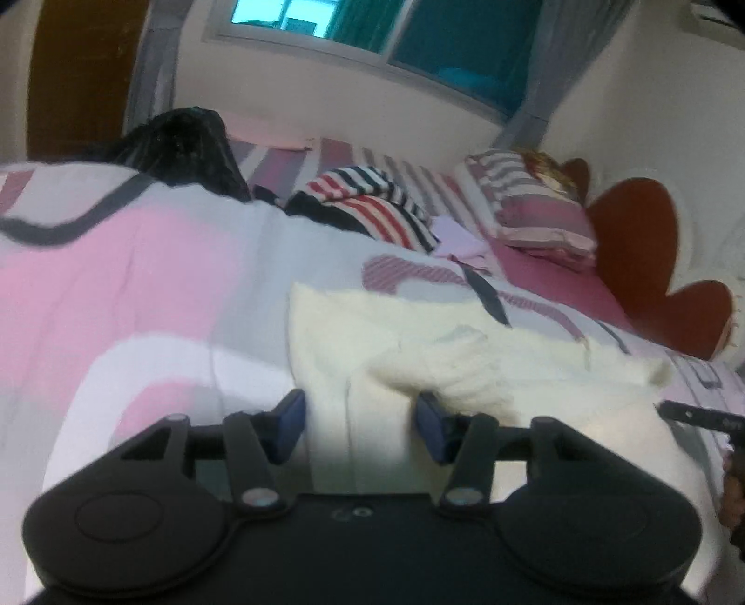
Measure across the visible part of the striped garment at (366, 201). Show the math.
Real size ≈ 29.8 cm
Edges: (306, 184), (430, 219)
Size in pixels = sqrt((430 - 306)^2 + (219 - 184)^2) = 129 px
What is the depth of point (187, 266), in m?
0.19
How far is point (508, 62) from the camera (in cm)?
136.6
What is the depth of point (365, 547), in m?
0.05
